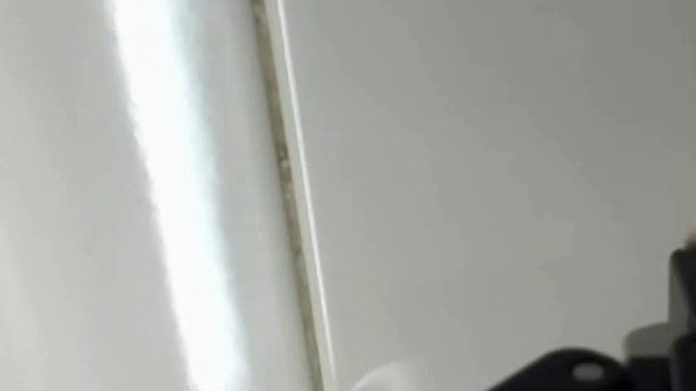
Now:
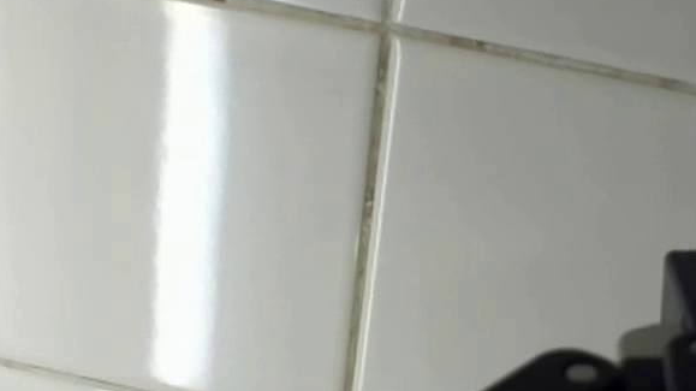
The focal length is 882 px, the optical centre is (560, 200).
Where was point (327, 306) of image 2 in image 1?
[268, 297]
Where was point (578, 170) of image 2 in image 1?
[536, 69]
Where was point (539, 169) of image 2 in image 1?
[485, 77]
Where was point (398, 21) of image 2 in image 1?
out of view
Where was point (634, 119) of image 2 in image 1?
out of view
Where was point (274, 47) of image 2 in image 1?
out of view
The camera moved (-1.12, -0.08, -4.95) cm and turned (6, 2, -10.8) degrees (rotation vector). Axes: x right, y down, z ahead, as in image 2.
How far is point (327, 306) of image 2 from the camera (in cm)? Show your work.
Same point in image 1: (268, 297)
Lens distortion: small
Without the rotation = (268, 297) rotated by (-6, -2, 10.8) degrees = (207, 332)
Parallax in x = 207 − 327 = -120 px
Pixels from centre = 207 − 560 = -353 px
Depth = (focal length × move right − pixels from centre × move ahead) ÷ parallax = (882 × (-1.12) − (-353) × (-4.95)) ÷ (-120) = (-987.84 − 1747.35) ÷ (-120) = -2735.19 ÷ (-120) = 22.8 cm
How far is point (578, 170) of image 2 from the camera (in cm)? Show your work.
Same point in image 1: (536, 69)
Lens distortion: small
Without the rotation = (536, 69) rotated by (-6, -2, 10.8) degrees = (522, 157)
Parallax in x = 522 − 578 = -56 px
Pixels from centre = 522 − 560 = -38 px
Depth = (focal length × move right − pixels from centre × move ahead) ÷ parallax = (882 × (-1.12) − (-38) × (-4.95)) ÷ (-56) = (-987.84 − 188.1) ÷ (-56) = -1175.94 ÷ (-56) = 21.0 cm
